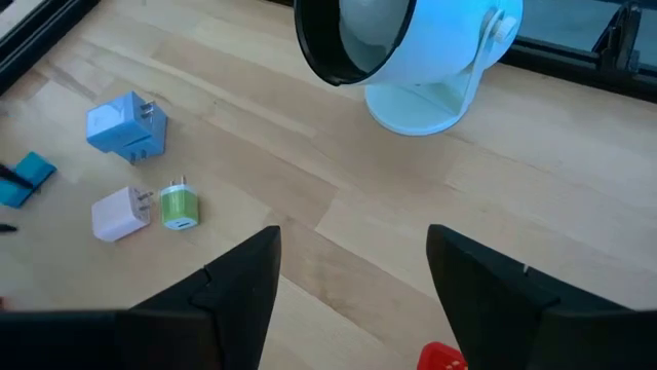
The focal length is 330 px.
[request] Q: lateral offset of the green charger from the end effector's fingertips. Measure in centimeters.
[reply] 15.2 cm to the left.
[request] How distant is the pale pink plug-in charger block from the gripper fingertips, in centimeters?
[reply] 30.1 cm.
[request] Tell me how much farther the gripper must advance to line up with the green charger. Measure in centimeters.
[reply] 19.4 cm.
